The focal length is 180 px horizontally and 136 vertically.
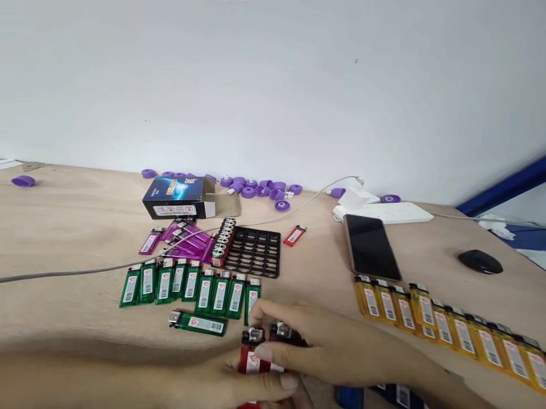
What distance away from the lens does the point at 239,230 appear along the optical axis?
1.257ft

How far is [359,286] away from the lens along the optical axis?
33.7cm

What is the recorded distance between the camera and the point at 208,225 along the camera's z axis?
376 mm

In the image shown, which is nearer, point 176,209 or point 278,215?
point 176,209

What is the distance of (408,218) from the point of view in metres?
0.506

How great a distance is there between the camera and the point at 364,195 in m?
0.470

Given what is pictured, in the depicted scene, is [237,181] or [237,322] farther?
[237,181]

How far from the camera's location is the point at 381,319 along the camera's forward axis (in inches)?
11.85

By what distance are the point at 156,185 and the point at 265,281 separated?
1.120 ft

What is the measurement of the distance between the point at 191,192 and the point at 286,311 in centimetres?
30.8

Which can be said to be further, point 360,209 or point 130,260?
point 360,209

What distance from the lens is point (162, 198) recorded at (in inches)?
12.85

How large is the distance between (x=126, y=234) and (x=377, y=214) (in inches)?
23.03

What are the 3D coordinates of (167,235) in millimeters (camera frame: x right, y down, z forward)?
(-216, 85, 326)

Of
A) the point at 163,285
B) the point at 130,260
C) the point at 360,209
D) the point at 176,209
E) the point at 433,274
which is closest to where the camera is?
the point at 163,285

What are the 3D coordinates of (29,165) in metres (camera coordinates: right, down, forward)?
(-0.824, -0.177, 0.429)

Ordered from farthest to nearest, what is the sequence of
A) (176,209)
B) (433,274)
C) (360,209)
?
(360,209), (433,274), (176,209)

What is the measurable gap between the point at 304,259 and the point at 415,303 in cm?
16.9

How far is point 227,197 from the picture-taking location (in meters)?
0.479

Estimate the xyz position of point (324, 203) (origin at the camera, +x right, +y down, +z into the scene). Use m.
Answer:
(0.137, -0.006, 0.543)

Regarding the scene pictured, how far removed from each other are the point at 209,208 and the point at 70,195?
1.315 feet

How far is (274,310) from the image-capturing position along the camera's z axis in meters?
0.196

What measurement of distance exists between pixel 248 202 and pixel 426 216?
0.445 metres
